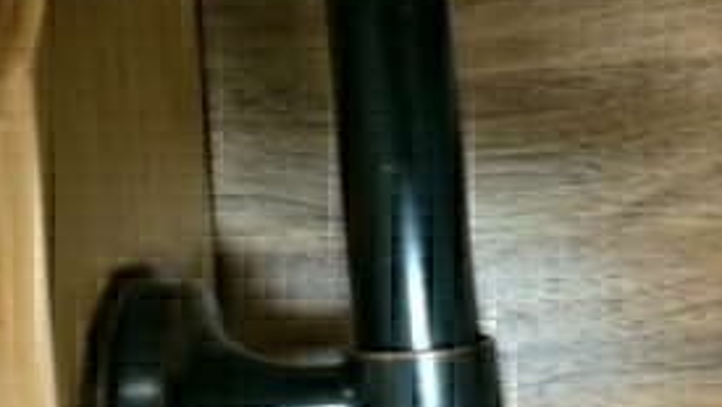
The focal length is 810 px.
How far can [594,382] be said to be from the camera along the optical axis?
0.196m

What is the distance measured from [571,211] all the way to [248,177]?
0.080 metres

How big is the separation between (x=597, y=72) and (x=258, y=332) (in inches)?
4.14

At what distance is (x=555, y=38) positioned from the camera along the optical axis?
0.649 feet

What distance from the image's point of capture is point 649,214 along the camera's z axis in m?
0.195

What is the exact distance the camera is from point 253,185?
203 millimetres

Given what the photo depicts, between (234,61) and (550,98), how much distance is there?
7.9cm

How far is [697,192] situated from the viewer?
0.639 feet

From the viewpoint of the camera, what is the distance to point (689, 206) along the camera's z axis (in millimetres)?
195

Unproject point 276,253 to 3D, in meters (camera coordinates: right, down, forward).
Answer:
(-0.021, 0.012, 0.202)

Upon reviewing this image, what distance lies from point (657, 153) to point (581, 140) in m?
0.018

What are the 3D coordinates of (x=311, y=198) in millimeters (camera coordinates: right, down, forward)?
(-12, -1, 202)

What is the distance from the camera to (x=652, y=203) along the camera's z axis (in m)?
0.195

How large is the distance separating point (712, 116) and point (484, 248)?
63 mm

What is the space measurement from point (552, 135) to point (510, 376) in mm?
60

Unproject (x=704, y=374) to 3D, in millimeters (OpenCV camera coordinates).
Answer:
(82, 41, 194)

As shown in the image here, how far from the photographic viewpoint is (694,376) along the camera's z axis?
0.637 ft

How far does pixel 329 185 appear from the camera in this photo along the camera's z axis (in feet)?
0.661
